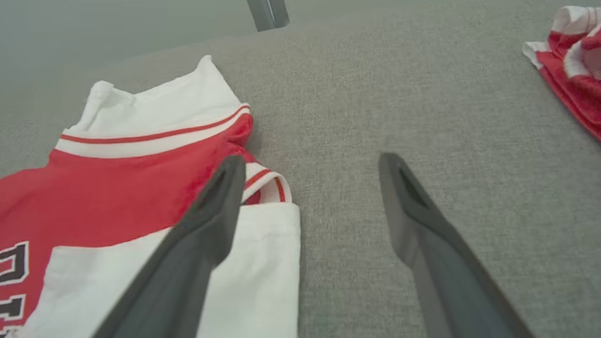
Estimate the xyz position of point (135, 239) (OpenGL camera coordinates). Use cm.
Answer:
(-9.0, -3.8, -18.7)

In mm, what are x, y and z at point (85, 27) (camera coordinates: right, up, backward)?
(-481, 317, -717)

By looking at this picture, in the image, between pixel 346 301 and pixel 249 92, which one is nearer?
pixel 346 301

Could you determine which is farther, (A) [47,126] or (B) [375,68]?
(A) [47,126]

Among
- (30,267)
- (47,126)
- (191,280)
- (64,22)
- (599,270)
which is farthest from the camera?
(64,22)

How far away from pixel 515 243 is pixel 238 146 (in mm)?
155

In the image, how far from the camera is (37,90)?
0.41 m

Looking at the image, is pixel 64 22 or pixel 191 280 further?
pixel 64 22

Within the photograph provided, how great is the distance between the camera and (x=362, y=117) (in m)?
0.22

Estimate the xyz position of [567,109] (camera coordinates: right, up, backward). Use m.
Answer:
(0.155, 0.034, -0.189)

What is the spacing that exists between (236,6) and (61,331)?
63.9 centimetres

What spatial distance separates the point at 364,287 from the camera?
0.15 meters

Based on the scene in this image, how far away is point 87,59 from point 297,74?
0.74m

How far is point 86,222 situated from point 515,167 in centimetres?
24.1

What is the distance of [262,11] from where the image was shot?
662mm

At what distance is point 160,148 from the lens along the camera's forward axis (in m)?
0.23

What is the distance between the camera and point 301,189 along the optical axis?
0.20m

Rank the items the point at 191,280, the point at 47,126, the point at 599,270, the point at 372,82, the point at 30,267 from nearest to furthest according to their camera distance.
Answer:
the point at 191,280 < the point at 599,270 < the point at 30,267 < the point at 372,82 < the point at 47,126

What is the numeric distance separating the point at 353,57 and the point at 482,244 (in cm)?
18.1

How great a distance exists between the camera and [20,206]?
0.22m

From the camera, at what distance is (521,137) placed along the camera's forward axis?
0.18m

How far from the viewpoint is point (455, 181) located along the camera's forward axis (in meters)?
0.18

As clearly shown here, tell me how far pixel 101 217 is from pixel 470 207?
7.99 inches
